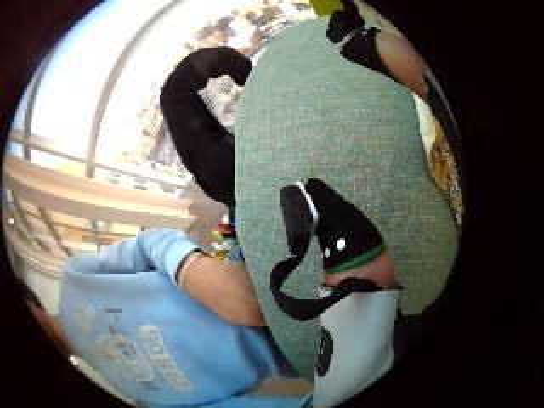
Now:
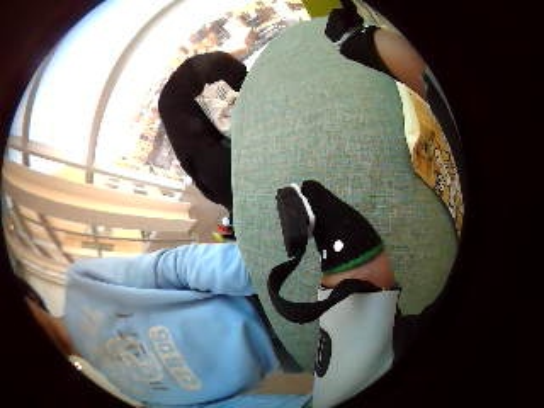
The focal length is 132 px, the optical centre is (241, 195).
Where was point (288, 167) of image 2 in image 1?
[293, 165]
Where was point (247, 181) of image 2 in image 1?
[250, 178]
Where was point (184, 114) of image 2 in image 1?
[185, 109]
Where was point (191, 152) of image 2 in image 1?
[191, 148]
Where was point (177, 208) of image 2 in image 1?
[177, 204]
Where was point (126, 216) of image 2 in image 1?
[126, 212]
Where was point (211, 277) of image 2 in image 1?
moved
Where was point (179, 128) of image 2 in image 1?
[180, 123]
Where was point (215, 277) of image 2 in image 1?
moved
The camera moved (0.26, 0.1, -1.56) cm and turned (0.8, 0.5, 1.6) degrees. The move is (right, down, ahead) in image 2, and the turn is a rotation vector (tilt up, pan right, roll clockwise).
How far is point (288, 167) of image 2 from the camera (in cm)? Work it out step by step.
Match in image 1: (293, 165)
Lens distortion: small
Without the rotation = (293, 165) rotated by (-0.8, -0.5, -1.6) degrees = (291, 166)
Shift in x = 291 - 288 = 3 px, too small to triangulate
Depth by eye ≈ 14.8 cm
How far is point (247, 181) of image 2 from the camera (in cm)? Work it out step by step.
Match in image 1: (250, 178)
Lens distortion: small
Without the rotation = (250, 178) rotated by (-0.8, -0.5, -1.6) degrees = (248, 180)
Shift in x = 248 - 247 = 1 px, too small to triangulate
Depth by eye ≈ 19.2 cm
